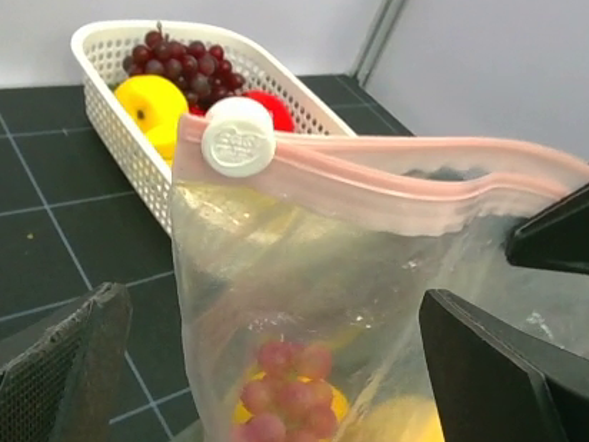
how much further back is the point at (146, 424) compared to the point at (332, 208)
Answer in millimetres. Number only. 242
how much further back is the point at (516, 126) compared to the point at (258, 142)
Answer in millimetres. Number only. 673
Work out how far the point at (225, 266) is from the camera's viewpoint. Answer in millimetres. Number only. 146
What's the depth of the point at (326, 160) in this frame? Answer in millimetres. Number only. 131
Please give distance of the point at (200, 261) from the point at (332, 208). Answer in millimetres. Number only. 35
